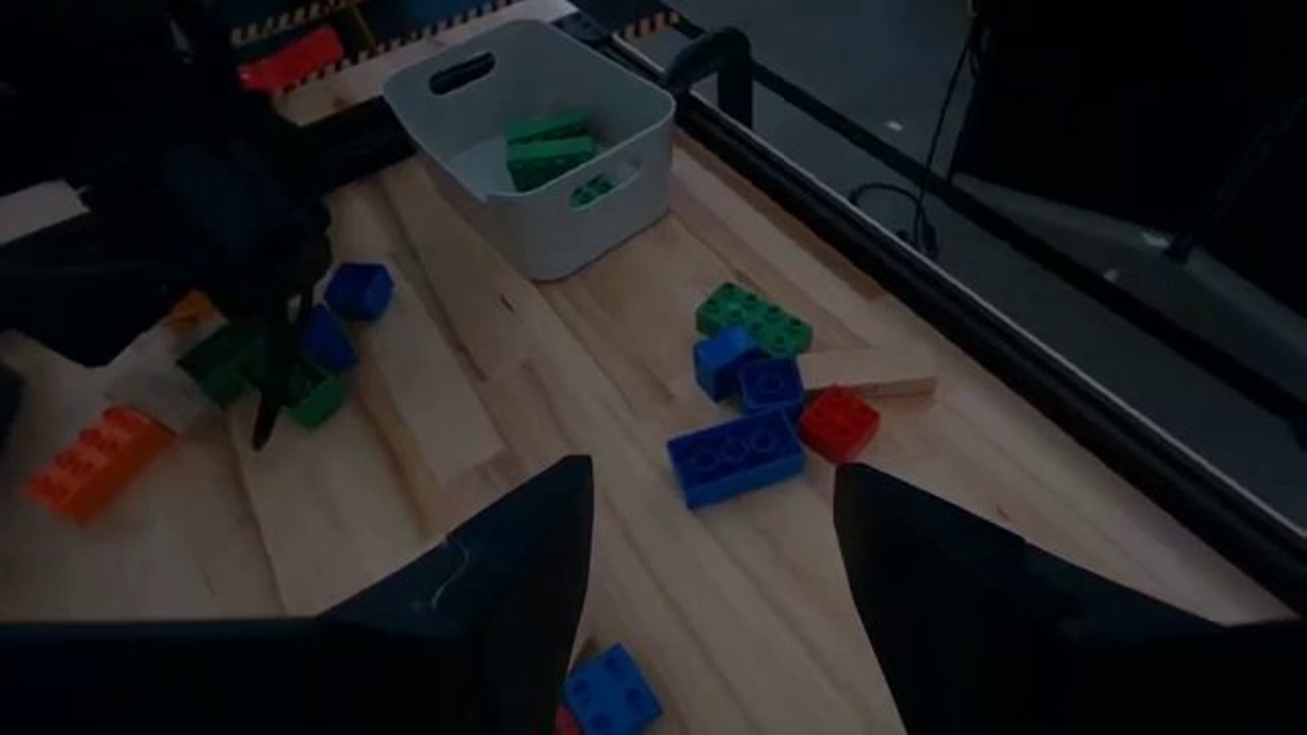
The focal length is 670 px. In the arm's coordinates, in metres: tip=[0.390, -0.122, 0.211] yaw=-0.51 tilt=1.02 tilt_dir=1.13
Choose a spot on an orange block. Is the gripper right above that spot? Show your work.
Orange block: pixel (97, 466)
Spot straight below the gripper: (743, 728)
Error right in the image ~ -0.352 m
Error up in the image ~ 0.130 m
Image right, in the arm's axes = (cos(yaw), sin(yaw)) = (cos(-0.51), sin(-0.51)) = (0.873, -0.488)
Image up, in the arm's axes = (-sin(yaw), cos(yaw)) = (0.488, 0.873)
Move = error right * image right + error up * image up = -0.352 * (0.873, -0.488) + 0.130 * (0.488, 0.873) = (-0.244, 0.285) m
Goal = tip + move = (0.390, -0.122) + (-0.244, 0.285) = (0.146, 0.163) m
Distance to move = sqrt((-0.244)**2 + 0.285**2) = 0.375 m
Lined up (within 0.02 m)? 0.375 >= 0.02, so no
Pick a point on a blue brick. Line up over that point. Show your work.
Blue brick: pixel (742, 456)
Spot straight below the gripper: (743, 728)
Error right in the image ~ 0.009 m
Error up in the image ~ 0.119 m
Image right, in the arm's axes = (cos(yaw), sin(yaw)) = (cos(-0.51), sin(-0.51)) = (0.873, -0.488)
Image up, in the arm's axes = (-sin(yaw), cos(yaw)) = (0.488, 0.873)
Move = error right * image right + error up * image up = 0.009 * (0.873, -0.488) + 0.119 * (0.488, 0.873) = (0.066, 0.099) m
Goal = tip + move = (0.390, -0.122) + (0.066, 0.099) = (0.456, -0.023) m
Distance to move = sqrt(0.066**2 + 0.099**2) = 0.119 m
Lined up before moving (within 0.02 m)? 0.119 >= 0.02, so no
